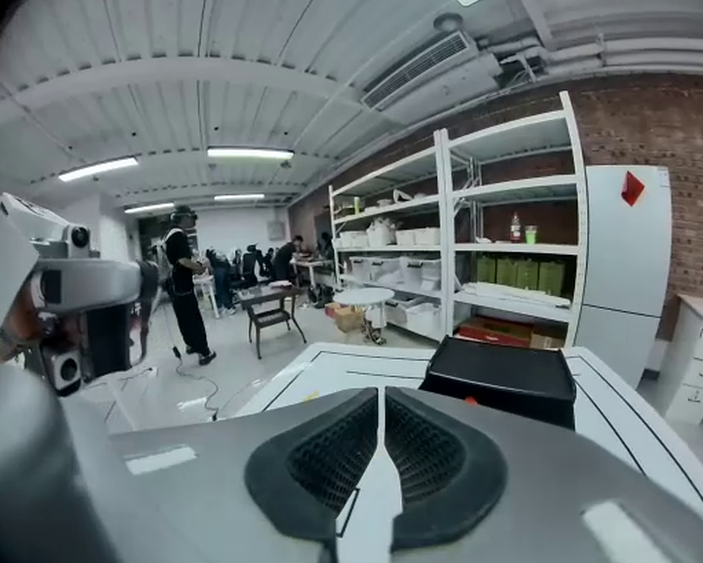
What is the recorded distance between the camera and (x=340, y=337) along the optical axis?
2.535 m

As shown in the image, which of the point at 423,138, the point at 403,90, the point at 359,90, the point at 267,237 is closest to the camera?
the point at 403,90

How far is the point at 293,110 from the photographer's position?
2.329 metres

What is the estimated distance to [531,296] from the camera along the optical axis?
46.42 inches

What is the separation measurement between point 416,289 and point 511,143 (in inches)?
61.56

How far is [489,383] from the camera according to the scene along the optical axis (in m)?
0.271

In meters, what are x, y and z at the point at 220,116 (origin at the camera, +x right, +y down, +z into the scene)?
(-1.766, -2.129, 2.127)

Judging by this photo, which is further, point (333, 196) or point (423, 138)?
point (333, 196)

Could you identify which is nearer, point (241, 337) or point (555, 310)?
point (555, 310)

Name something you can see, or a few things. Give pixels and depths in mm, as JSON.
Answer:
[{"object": "box", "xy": [501, 376], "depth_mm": 279}]

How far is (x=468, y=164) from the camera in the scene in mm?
1806

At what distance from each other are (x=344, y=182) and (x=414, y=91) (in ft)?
8.347

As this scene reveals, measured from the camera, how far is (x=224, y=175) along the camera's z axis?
4154 mm

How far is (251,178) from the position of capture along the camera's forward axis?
4.640m

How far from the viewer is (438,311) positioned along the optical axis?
191.4 cm

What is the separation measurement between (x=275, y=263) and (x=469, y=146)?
398.1cm

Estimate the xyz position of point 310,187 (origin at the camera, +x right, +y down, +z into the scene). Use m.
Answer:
(-1.096, -2.398, 5.131)

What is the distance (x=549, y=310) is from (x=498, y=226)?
105.6 centimetres
